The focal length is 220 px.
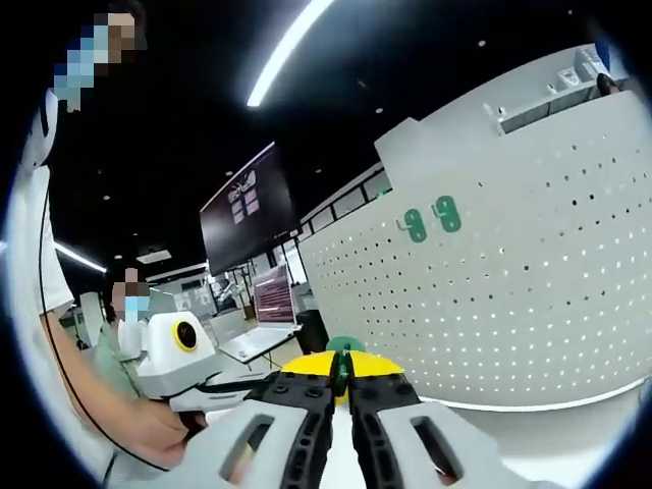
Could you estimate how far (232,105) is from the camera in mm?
1599

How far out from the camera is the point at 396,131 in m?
2.700

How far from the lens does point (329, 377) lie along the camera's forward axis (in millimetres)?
82

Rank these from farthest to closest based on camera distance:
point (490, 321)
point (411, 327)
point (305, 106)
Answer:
point (305, 106) → point (411, 327) → point (490, 321)

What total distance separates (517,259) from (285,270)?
0.725 m

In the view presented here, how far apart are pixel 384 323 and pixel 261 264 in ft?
13.637

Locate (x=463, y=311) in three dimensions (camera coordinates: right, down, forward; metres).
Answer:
(0.162, 0.078, 0.238)

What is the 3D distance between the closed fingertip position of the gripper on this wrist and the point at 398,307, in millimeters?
215

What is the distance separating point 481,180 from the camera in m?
0.190

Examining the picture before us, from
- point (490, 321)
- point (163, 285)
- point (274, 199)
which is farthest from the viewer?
point (163, 285)

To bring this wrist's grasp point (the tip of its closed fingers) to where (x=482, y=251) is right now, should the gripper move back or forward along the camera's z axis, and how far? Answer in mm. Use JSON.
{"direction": "forward", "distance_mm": 80}

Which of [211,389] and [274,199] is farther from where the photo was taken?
[274,199]

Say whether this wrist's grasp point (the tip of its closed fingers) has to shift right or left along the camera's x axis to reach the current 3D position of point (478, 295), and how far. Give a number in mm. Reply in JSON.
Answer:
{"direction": "right", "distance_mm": 160}

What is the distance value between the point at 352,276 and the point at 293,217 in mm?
337

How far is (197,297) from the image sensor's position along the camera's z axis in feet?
14.886

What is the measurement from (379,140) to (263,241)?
9.449 feet

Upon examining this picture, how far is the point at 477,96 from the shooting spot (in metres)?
1.718

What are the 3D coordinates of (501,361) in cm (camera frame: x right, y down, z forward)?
(21.7, 14.6, 19.6)

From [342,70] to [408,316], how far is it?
2.294 m

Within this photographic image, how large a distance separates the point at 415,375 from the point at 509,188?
12.83 inches

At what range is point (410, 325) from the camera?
12.22 inches

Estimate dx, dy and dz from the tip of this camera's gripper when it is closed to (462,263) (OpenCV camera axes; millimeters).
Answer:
(139, -41, 103)

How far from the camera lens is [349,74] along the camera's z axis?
5.460 feet

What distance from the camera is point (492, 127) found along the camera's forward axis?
173.7 cm

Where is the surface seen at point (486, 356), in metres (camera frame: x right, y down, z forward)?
(0.200, 0.142, 0.215)

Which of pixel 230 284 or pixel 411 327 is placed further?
pixel 230 284

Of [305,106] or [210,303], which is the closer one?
[305,106]
